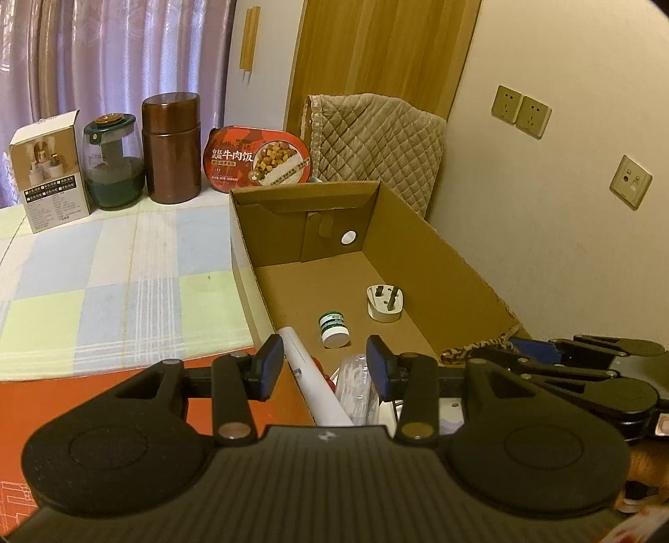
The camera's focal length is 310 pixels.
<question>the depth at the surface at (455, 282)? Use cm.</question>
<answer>About 33 cm.</answer>
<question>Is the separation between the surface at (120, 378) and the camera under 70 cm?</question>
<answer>yes</answer>
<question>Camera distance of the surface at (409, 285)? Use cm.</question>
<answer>Close to 41 cm.</answer>
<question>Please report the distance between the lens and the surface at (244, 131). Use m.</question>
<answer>The depth is 0.53 m.</answer>
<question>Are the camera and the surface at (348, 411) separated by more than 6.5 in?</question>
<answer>yes</answer>
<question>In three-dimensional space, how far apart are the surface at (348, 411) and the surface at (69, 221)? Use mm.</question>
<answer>I'd say 579 mm.</answer>
